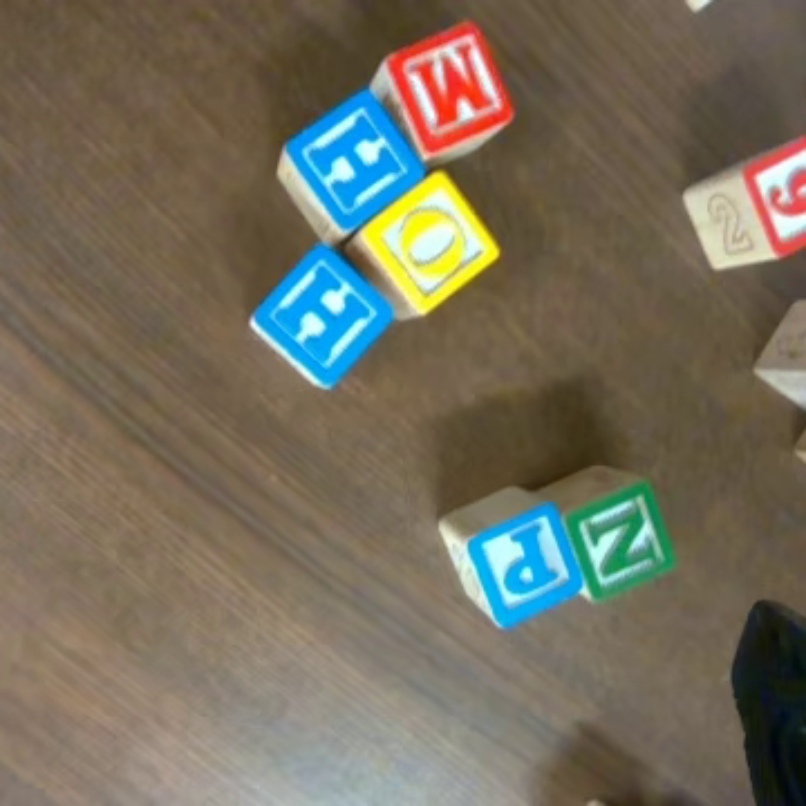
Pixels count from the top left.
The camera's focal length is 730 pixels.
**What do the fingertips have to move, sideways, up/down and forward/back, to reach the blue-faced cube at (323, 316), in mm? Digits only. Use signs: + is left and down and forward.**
(+2, -4, +124)

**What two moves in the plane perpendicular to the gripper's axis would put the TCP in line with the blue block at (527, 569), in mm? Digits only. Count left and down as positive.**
(-59, +68)

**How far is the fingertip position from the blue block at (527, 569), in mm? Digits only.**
136

